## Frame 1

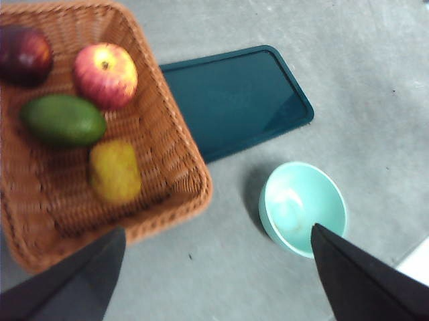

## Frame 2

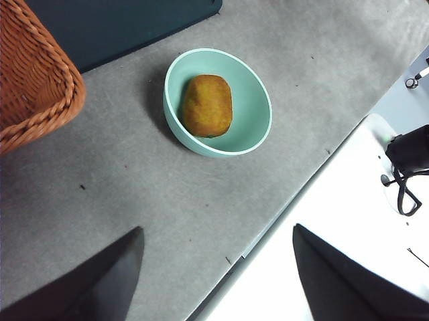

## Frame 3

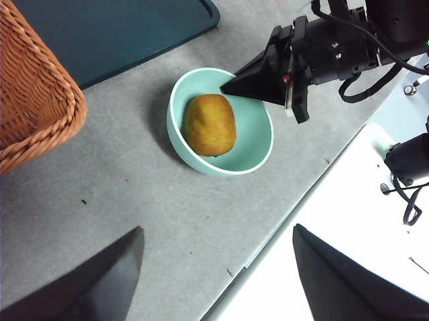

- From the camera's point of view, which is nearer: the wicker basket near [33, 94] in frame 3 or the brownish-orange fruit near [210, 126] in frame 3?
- The wicker basket.
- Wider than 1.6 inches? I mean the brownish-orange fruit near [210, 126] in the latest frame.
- Yep.
